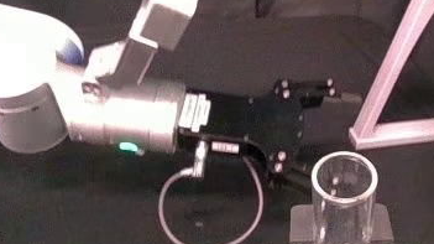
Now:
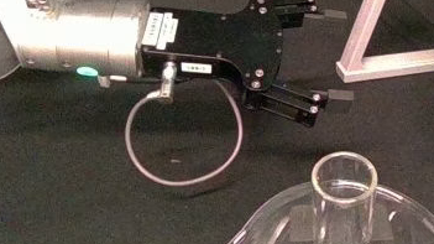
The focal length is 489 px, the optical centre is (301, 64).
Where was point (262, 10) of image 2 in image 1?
[286, 94]
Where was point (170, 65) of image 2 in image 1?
[202, 144]
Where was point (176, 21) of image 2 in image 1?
[209, 103]
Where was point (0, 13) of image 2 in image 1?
[57, 94]
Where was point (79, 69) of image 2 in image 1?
[121, 145]
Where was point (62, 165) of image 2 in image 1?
[97, 224]
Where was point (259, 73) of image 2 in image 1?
[281, 156]
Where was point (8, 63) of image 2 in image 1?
[58, 134]
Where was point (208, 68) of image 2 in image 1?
[235, 148]
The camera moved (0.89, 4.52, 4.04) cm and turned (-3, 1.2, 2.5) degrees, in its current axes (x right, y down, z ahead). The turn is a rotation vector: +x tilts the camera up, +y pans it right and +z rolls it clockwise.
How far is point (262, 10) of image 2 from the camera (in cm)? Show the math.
In image 1: (286, 94)
Lens distortion: small
With the camera's turn undone = (286, 94) rotated by (3, -1.2, -2.5) degrees = (277, 69)
Parallax in y = 69 − 10 = 59 px
Pixels from centre = 69 − 64 = 5 px
Depth = (focal length × move down − pixels from centre × move ahead) ÷ parallax = (489 × 4.52 − 5 × 4.04) ÷ 59 = (2210.28 − 20.2) ÷ 59 = 2190.08 ÷ 59 = 37.1 cm
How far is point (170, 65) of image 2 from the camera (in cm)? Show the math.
In image 1: (202, 144)
Lens distortion: small
With the camera's turn undone = (202, 144) rotated by (3, -1.2, -2.5) degrees = (195, 123)
Parallax in y = 123 − 65 = 58 px
Pixels from centre = 123 − 64 = 59 px
Depth = (focal length × move down − pixels from centre × move ahead) ÷ parallax = (489 × 4.52 − 59 × 4.04) ÷ 58 = (2210.28 − 238.36) ÷ 58 = 1971.92 ÷ 58 = 34.0 cm
